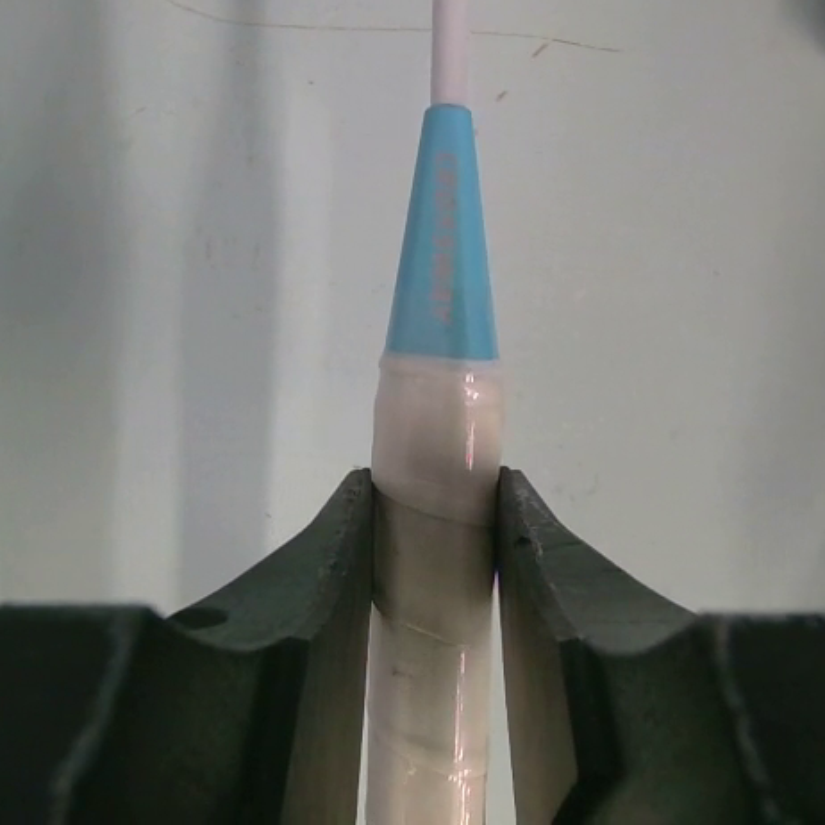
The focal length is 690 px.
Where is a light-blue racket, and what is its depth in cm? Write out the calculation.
Pixel: (440, 256)
Endpoints: (376, 394), (503, 400)
Apparent size = √((503 - 376)² + (400 - 394)²) = 127 px
Real size ≈ 2.3 cm
Depth = focal length × real size / apparent size = 690 × 2.3 / 127 = 12.5 cm
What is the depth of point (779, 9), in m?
0.237
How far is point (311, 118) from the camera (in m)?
0.214
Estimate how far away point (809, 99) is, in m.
0.246
